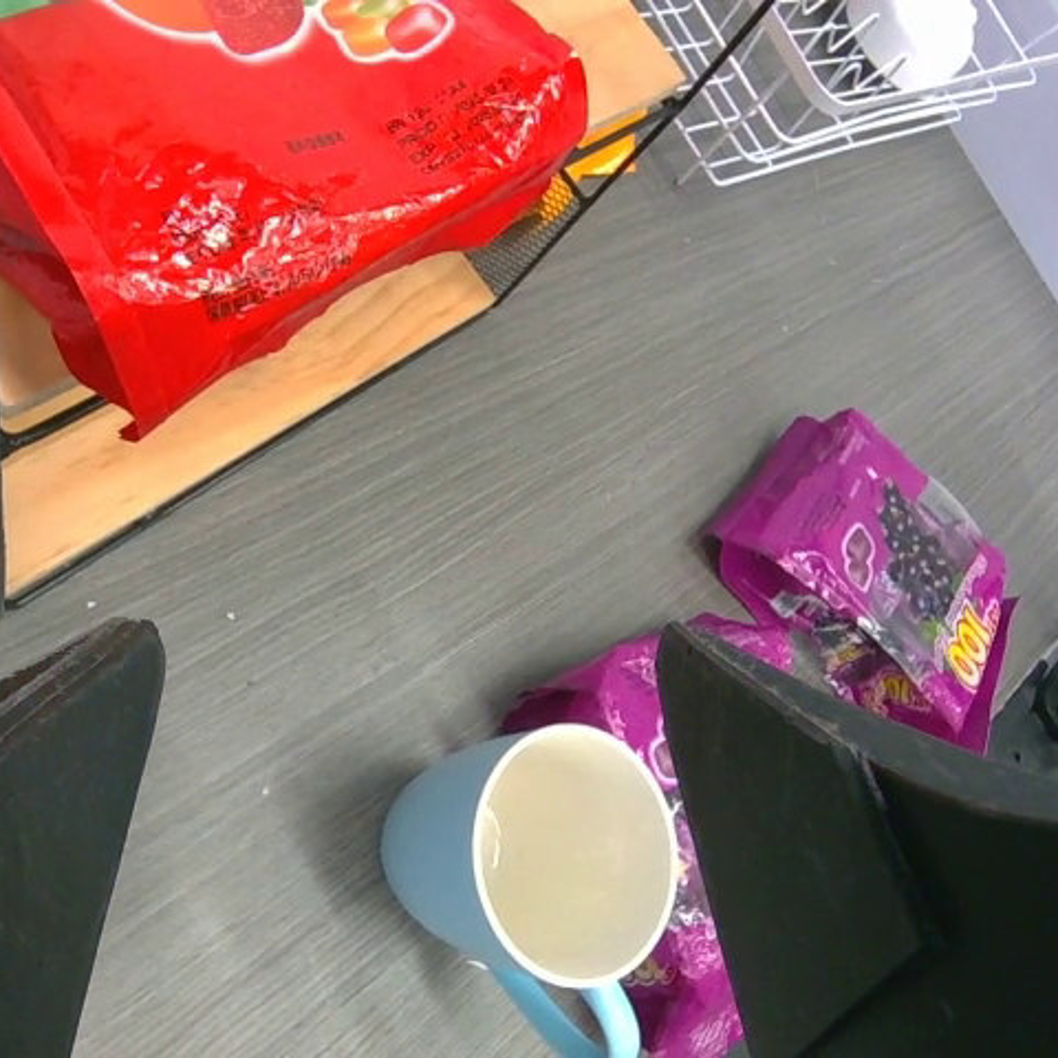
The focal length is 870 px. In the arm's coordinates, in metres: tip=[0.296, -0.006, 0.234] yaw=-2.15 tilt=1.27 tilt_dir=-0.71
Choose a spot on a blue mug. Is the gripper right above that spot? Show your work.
Blue mug: at (567, 862)
Spot straight below the gripper: (186, 764)
Offset right in the picture ≈ 0.137 m
Offset up in the picture ≈ -0.037 m
Picture right, in the arm's axes = (cos(yaw), sin(yaw)) = (cos(-2.15), sin(-2.15)) = (-0.547, -0.837)
Picture up, in the arm's axes = (-sin(yaw), cos(yaw)) = (0.837, -0.547)
Move = offset right × picture right + offset up × picture up = 0.137 × (-0.547, -0.837) + (-0.037) × (0.837, -0.547) = (-0.106, -0.094) m
Goal = tip + move = (0.296, -0.006) + (-0.106, -0.094) = (0.190, -0.100) m
Length of the move = √((-0.106)² + (-0.094)²) = 0.142 m
Lined up (within 0.02 m)? 0.142 ≥ 0.02, so no
